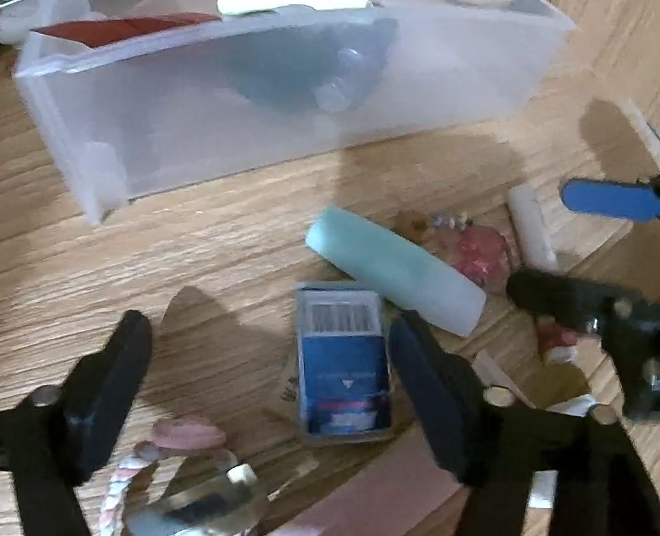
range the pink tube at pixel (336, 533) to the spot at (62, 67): 0.153 metres
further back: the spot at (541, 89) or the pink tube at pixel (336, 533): The spot at (541, 89)
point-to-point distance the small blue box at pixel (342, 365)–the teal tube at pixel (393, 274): 0.040 metres
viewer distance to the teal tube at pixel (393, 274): 0.140 metres
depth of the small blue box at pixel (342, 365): 0.115 metres
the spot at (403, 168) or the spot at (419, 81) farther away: The spot at (403, 168)
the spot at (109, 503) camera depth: 0.096 metres
